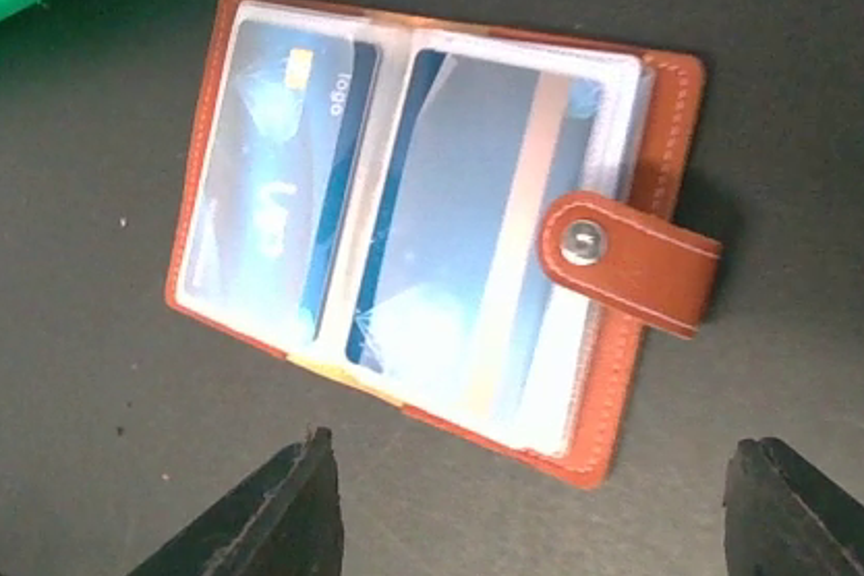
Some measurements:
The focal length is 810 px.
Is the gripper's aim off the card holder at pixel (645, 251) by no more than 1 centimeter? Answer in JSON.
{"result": false}
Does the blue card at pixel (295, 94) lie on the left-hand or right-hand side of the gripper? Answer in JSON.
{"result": "left"}
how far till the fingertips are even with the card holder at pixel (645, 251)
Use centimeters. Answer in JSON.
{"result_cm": 7.9}
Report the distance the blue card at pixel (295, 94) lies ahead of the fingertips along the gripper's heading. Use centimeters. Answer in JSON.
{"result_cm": 14.7}
